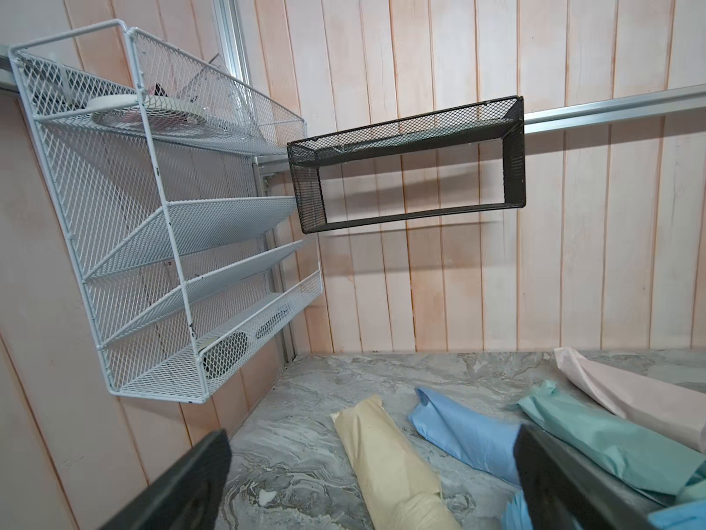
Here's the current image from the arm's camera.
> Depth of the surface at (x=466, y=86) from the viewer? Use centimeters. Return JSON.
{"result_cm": 48.4}
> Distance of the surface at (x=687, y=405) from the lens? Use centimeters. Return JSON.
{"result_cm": 30.3}
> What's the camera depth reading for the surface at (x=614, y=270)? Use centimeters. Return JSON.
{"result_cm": 49.3}
